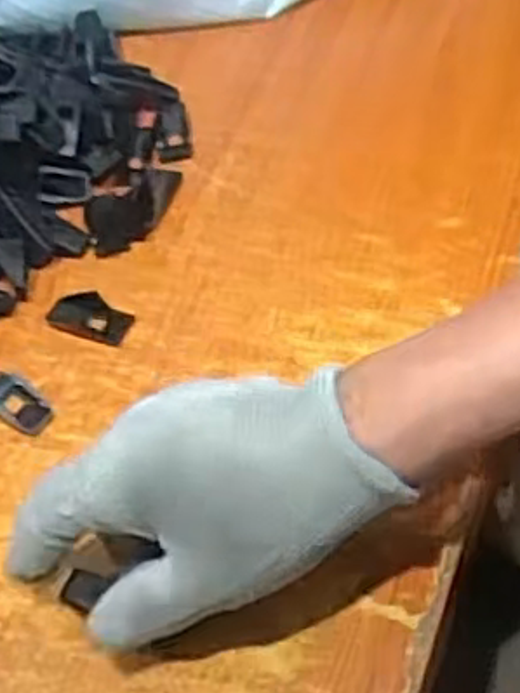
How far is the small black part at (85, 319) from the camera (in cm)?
49.5
